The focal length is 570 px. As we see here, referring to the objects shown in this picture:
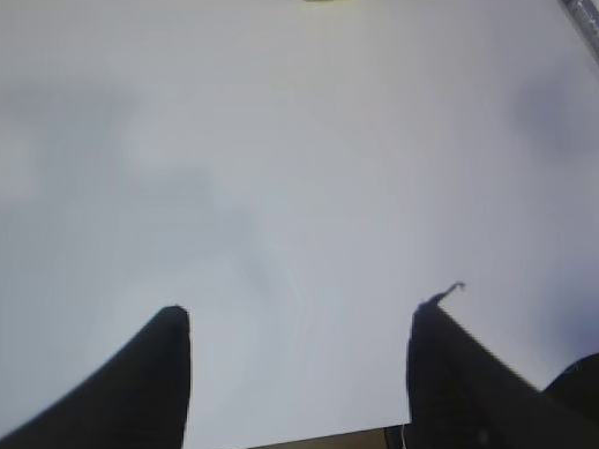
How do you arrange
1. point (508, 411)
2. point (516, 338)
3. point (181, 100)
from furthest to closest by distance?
point (181, 100)
point (516, 338)
point (508, 411)

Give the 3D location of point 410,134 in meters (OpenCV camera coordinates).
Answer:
(0.077, -0.062, 0.393)

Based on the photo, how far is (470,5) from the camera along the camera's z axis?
0.398 meters

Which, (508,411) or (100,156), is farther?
(100,156)

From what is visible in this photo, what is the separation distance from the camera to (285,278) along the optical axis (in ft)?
1.279

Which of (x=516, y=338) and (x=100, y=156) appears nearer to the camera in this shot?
(x=516, y=338)

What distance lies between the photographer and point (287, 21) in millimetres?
408

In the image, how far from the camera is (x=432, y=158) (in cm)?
39.0

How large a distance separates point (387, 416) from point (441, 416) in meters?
0.293

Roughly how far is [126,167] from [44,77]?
0.314 ft

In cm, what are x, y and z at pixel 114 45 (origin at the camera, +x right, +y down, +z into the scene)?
(-13.8, -13.3, 41.7)

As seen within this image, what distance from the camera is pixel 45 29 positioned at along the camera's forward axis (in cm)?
42.2

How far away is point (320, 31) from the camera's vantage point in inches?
15.94

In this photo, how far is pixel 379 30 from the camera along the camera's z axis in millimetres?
402

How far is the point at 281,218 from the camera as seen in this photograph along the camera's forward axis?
394 millimetres

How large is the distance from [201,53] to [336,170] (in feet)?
0.434

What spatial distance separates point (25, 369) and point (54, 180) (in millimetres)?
133

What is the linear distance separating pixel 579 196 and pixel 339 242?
0.526 ft

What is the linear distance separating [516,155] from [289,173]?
15.4 centimetres

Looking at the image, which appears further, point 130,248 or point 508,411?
point 130,248

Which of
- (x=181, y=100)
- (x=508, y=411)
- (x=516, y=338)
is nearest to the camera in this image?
(x=508, y=411)

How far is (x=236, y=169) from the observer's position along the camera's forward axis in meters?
0.400

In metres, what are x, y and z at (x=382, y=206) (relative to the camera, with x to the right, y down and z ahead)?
(0.057, -0.013, 0.389)
